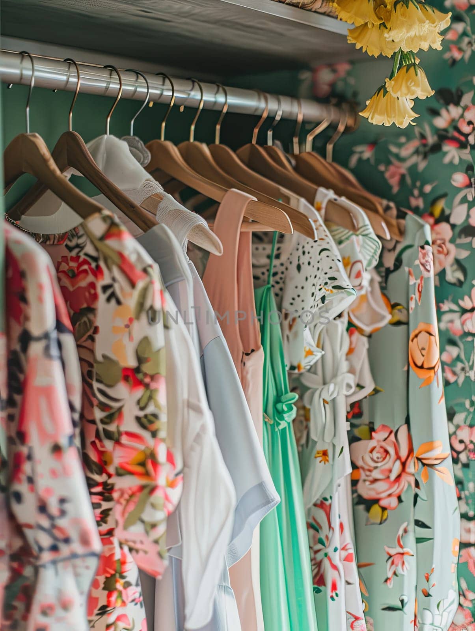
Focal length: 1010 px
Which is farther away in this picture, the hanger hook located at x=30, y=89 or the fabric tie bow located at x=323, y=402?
The fabric tie bow.
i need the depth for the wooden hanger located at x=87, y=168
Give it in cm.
125.6 cm.
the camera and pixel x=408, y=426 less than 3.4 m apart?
Yes.
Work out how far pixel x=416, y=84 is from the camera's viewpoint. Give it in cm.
132.6 cm.
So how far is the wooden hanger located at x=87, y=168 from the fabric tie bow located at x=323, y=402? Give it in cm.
51.5 cm.
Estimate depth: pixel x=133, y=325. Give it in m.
1.098 m.
